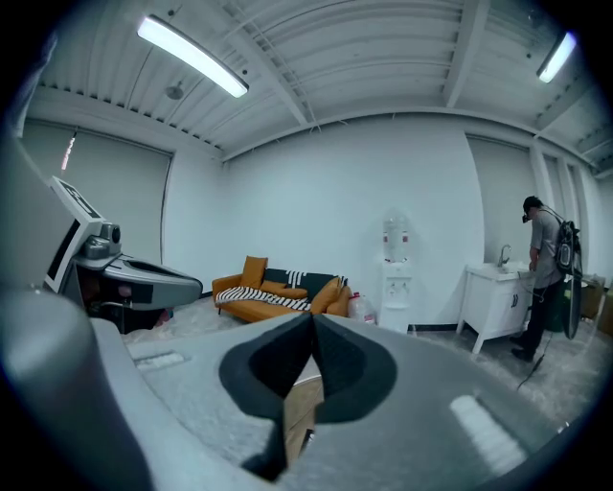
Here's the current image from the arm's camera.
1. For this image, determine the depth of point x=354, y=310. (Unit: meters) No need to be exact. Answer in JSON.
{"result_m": 1.5}
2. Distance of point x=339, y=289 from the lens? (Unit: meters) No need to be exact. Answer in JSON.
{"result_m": 1.3}
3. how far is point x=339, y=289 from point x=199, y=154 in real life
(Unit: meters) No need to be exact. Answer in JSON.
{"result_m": 3.3}
